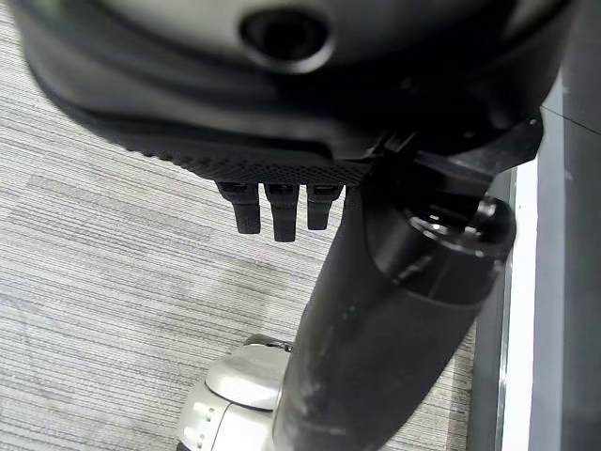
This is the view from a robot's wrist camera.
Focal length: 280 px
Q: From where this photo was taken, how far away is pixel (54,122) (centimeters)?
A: Looks like 57.1 cm.
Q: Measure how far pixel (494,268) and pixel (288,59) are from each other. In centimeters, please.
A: About 5.7 cm, straight-line.
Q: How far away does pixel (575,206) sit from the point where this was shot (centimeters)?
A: Approximately 56.9 cm.
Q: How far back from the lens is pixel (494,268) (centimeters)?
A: 6.1 cm, roughly.
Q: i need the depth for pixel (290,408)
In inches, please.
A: I'd estimate 4.1 in.
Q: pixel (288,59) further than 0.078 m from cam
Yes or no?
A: no
